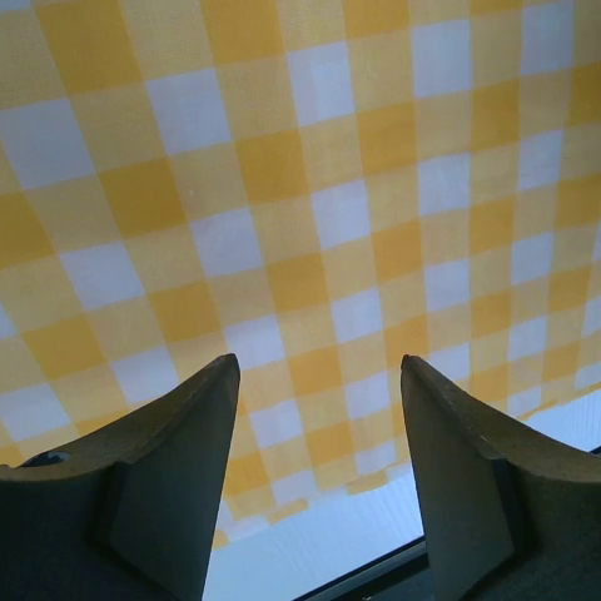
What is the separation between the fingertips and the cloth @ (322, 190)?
8.3 cm
